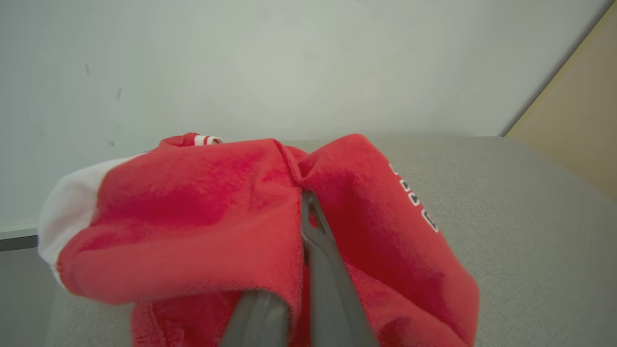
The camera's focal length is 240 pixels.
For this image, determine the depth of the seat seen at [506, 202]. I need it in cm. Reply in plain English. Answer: The depth of the seat seen at [506, 202] is 31.6 cm.
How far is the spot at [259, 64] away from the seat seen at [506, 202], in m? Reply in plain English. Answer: The distance of the spot at [259, 64] from the seat seen at [506, 202] is about 0.430 m.
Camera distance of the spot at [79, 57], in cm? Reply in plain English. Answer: The spot at [79, 57] sits 29.7 cm from the camera.
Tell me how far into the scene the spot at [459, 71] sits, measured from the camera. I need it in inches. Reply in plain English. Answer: The z-distance from the camera to the spot at [459, 71] is 20.4 in.
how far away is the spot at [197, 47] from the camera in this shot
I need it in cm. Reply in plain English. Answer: The spot at [197, 47] appears at a camera distance of 33.9 cm.
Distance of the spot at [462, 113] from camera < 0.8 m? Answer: Yes.
